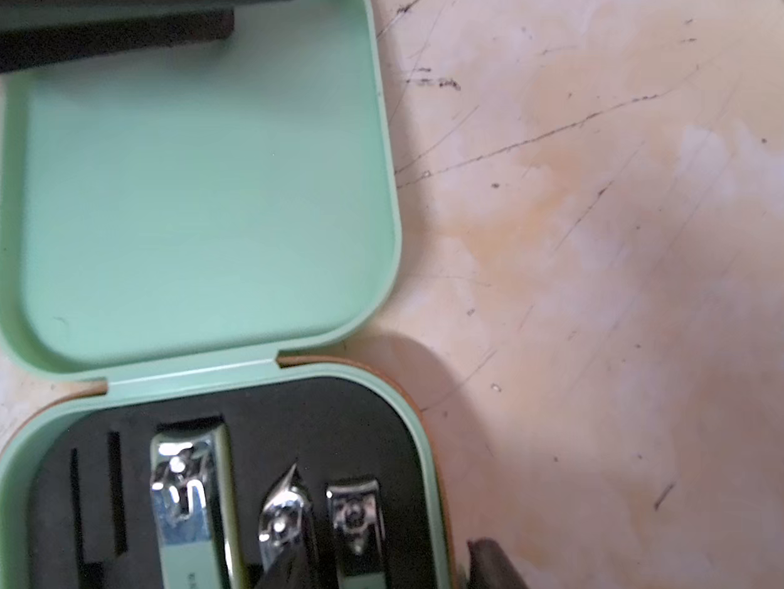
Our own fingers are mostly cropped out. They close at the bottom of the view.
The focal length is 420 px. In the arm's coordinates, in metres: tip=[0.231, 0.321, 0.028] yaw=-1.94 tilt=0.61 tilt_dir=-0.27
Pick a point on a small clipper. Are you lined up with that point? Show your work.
Small clipper: at (359, 535)
Where the gripper would land, going straight down: (385, 570)
Error right in the image ≈ -0.006 m
Error up in the image ≈ 0.007 m
Image right, in the arm's axes = (cos(yaw), sin(yaw)) = (cos(-1.94), sin(-1.94)) = (-0.361, -0.933)
Image up, in the arm's axes = (-sin(yaw), cos(yaw)) = (0.933, -0.361)
Move = error right × image right + error up × image up = -0.006 × (-0.361, -0.933) + 0.007 × (0.933, -0.361) = (0.009, 0.003) m
Target = tip + move = (0.231, 0.321) + (0.009, 0.003) = (0.240, 0.324) m
Distance to move = √(0.009² + 0.003²) = 0.009 m
Lined up (within 0.02 m)? 0.009 < 0.02, so yes
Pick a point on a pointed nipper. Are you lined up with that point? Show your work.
Pointed nipper: at (284, 510)
Where the gripper would land, going straight down: (385, 570)
Error right in the image ≈ -0.025 m
Error up in the image ≈ 0.013 m
Image right, in the arm's axes = (cos(yaw), sin(yaw)) = (cos(-1.94), sin(-1.94)) = (-0.361, -0.933)
Image up, in the arm's axes = (-sin(yaw), cos(yaw)) = (0.933, -0.361)
Move = error right × image right + error up × image up = -0.025 × (-0.361, -0.933) + 0.013 × (0.933, -0.361) = (0.021, 0.019) m
Target = tip + move = (0.231, 0.321) + (0.021, 0.019) = (0.252, 0.340) m
Distance to move = √(0.021² + 0.019²) = 0.028 m
Lined up (within 0.02 m)? 0.028 ≥ 0.02, so no
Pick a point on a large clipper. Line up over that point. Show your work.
Large clipper: at (190, 523)
Where the gripper would land, going straight down: (385, 570)
Error right in the image ≈ -0.048 m
Error up in the image ≈ 0.009 m
Image right, in the arm's axes = (cos(yaw), sin(yaw)) = (cos(-1.94), sin(-1.94)) = (-0.361, -0.933)
Image up, in the arm's axes = (-sin(yaw), cos(yaw)) = (0.933, -0.361)
Move = error right × image right + error up × image up = -0.048 × (-0.361, -0.933) + 0.009 × (0.933, -0.361) = (0.026, 0.042) m
Target = tip + move = (0.231, 0.321) + (0.026, 0.042) = (0.257, 0.363) m
Distance to move = √(0.026² + 0.042²) = 0.049 m
Lined up before moving (within 0.02 m)? 0.049 ≥ 0.02, so no
